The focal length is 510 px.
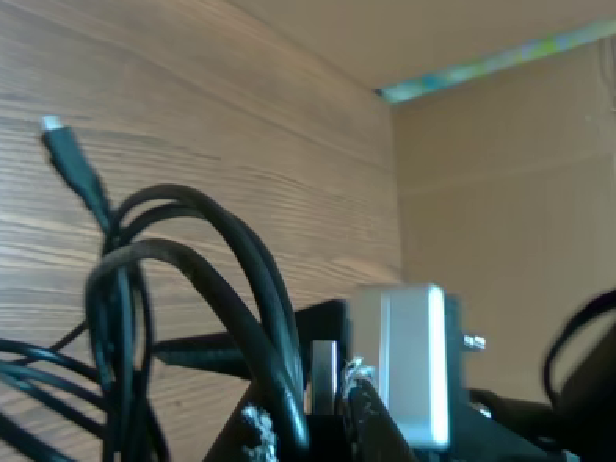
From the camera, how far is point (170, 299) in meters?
0.615

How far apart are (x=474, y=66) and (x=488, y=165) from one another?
0.668 ft

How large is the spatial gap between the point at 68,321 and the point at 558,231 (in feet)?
2.599

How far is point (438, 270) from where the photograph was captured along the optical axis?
3.386ft

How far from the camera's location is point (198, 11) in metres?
0.720

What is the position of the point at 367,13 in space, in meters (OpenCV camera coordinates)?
(0.098, -0.359, 0.826)

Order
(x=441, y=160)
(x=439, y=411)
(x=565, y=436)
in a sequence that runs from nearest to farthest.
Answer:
1. (x=439, y=411)
2. (x=565, y=436)
3. (x=441, y=160)

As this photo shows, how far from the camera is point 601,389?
0.538 feet

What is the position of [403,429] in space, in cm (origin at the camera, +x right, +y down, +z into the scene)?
(2.2, 4.7, 11.9)

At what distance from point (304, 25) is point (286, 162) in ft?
0.785

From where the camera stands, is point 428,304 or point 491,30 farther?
point 491,30

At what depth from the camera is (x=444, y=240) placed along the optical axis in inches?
40.65

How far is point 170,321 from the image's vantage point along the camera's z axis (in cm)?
61.1

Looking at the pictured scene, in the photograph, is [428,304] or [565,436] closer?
[428,304]

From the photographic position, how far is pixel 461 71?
102.9 cm

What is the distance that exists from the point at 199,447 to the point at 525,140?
2.535ft

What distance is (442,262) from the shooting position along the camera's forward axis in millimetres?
1029

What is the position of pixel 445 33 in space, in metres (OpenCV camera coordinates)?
(0.247, -0.353, 0.892)

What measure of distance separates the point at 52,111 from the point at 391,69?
67.6 centimetres

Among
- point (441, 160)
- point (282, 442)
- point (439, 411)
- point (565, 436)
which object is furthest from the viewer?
point (441, 160)

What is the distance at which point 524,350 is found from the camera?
91.0 cm

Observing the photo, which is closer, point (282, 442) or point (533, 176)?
point (282, 442)

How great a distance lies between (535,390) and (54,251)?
799 mm
